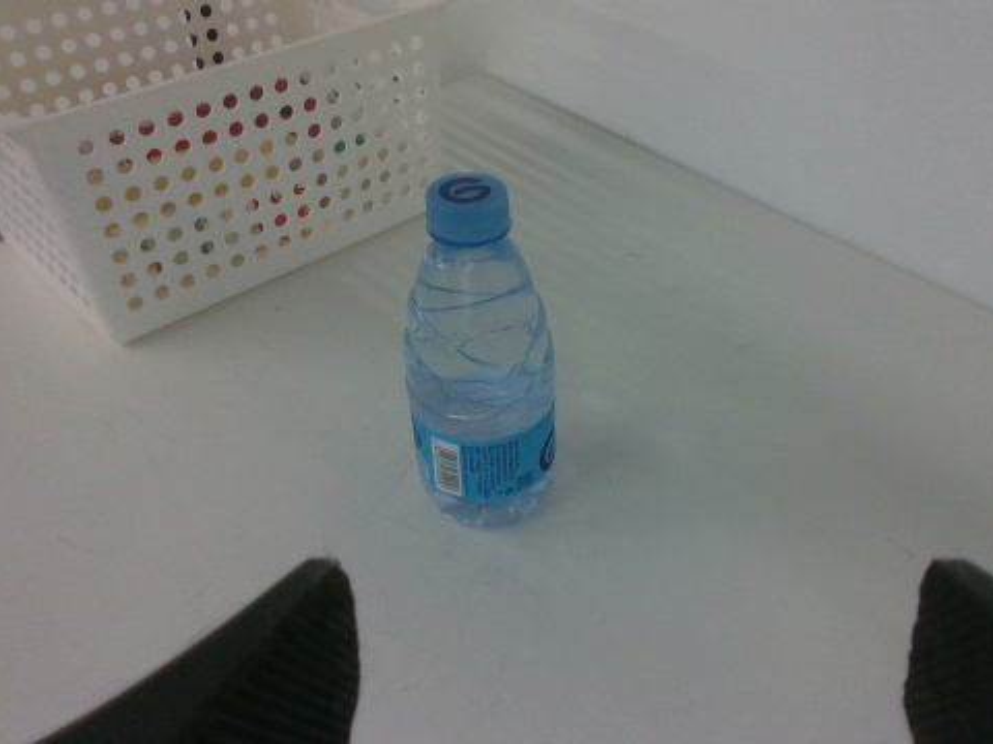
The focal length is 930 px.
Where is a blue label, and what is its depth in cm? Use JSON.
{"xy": [480, 455], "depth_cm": 39.7}
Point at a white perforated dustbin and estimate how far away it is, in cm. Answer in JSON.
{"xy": [199, 153], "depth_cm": 49.0}
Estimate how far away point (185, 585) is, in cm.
40.2
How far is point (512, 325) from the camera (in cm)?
37.2
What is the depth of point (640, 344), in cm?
55.1
